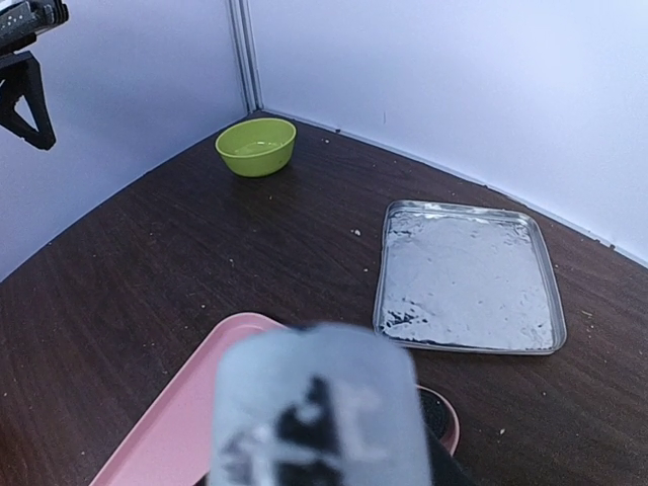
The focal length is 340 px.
distance from fingertips to the tray at [467, 284] (centimeters): 27
